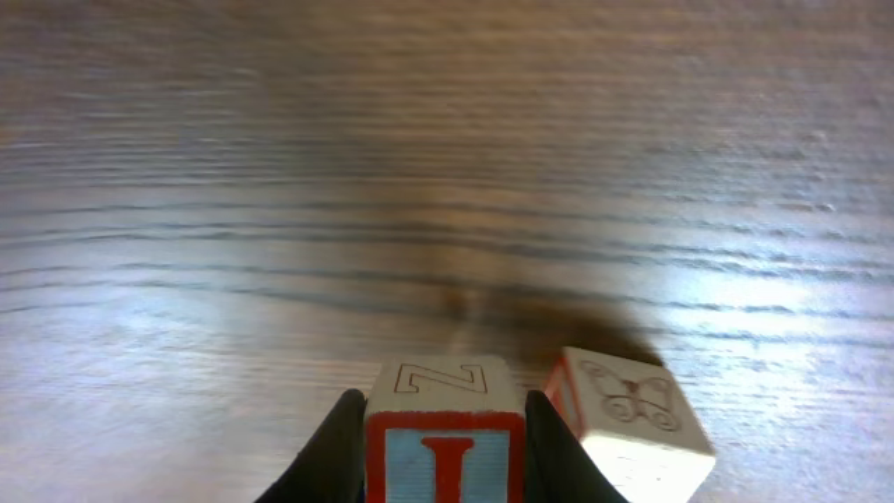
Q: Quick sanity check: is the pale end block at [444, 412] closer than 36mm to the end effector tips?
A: yes
